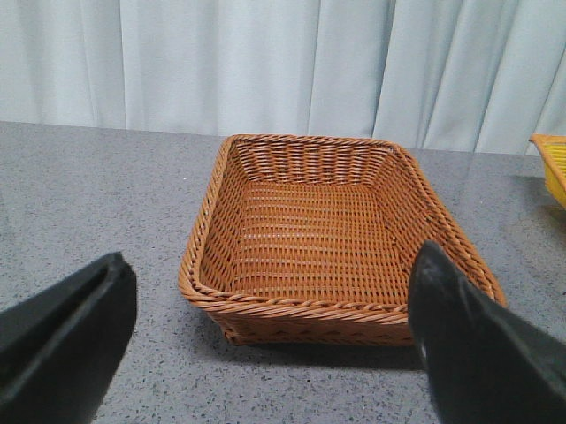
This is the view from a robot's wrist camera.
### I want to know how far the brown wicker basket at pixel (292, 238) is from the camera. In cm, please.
47.4

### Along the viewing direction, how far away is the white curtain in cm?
73.1

